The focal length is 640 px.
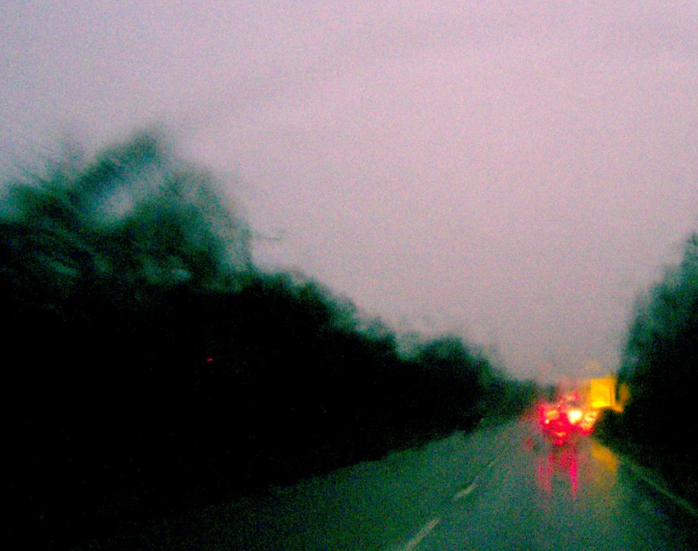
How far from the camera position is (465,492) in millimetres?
11140

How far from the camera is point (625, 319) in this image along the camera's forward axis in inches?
2072

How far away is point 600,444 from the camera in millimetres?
51943

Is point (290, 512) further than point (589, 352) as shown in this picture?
No

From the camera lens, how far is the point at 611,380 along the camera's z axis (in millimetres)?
52701

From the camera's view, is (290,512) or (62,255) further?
(62,255)

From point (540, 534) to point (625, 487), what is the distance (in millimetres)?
50501

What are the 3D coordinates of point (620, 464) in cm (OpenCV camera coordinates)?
(2320, 1587, 5090)

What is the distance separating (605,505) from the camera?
50.3 metres

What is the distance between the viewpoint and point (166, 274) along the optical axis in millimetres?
22581

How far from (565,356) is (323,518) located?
1946 inches

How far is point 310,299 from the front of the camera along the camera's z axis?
31.9 m

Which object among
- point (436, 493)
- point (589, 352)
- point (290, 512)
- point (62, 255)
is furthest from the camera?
point (589, 352)

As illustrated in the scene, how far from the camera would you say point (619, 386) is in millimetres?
52324

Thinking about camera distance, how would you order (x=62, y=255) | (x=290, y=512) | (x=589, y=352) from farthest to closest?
(x=589, y=352) > (x=62, y=255) > (x=290, y=512)

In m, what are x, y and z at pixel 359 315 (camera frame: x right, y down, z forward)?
(0.57, 2.17, 37.61)

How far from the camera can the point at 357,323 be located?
35.4 metres

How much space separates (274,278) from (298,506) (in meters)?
18.9

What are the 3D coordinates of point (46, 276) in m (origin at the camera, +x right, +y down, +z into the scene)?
(-6.85, 0.22, 18.03)

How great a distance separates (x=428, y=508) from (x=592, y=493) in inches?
1901

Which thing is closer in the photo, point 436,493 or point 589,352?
point 436,493

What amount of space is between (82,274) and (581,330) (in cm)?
4492

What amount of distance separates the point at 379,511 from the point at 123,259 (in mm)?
11969
